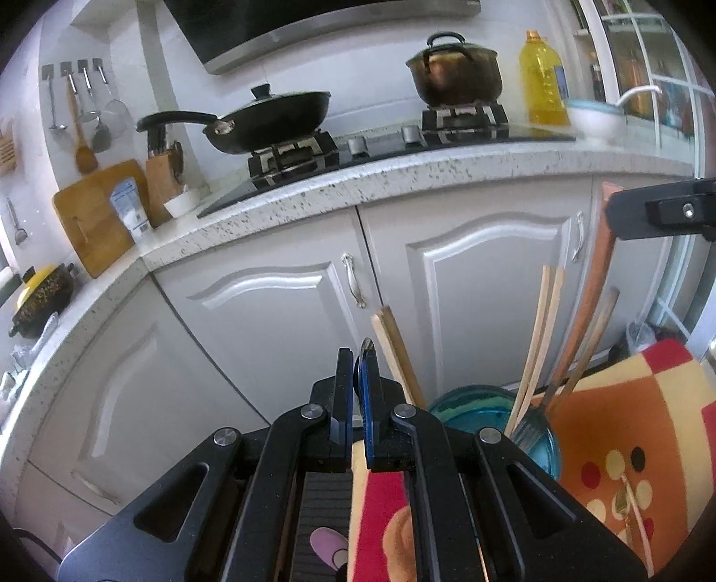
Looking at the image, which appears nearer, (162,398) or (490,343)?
(162,398)

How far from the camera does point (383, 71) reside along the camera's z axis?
26.48 inches

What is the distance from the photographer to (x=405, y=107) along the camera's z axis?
0.743 meters

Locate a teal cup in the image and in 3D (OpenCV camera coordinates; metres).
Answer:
(483, 405), at (0.099, 0.086, 0.181)

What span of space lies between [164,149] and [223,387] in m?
0.726

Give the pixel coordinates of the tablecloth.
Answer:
[627, 447]

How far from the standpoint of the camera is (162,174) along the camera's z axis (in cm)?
63.6

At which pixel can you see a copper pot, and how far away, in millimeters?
(456, 72), 408 millimeters

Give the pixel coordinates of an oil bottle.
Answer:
(542, 75)

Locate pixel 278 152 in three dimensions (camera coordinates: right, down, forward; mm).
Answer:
(-167, -308, 535)

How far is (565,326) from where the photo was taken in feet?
1.740

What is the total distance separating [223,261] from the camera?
1.470 feet

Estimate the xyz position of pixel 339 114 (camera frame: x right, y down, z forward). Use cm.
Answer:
(-4.7, -58.1, 76.6)

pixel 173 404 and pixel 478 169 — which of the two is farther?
pixel 173 404

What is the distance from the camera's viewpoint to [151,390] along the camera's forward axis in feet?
1.344

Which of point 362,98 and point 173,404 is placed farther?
point 362,98

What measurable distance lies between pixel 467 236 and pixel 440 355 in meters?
0.282

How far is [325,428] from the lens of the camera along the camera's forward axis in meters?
0.077

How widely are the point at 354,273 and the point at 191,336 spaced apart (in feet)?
1.382

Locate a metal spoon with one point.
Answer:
[367,347]

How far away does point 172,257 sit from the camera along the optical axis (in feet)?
1.375

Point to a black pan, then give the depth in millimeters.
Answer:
(268, 120), 458 millimeters

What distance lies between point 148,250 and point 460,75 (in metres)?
0.734
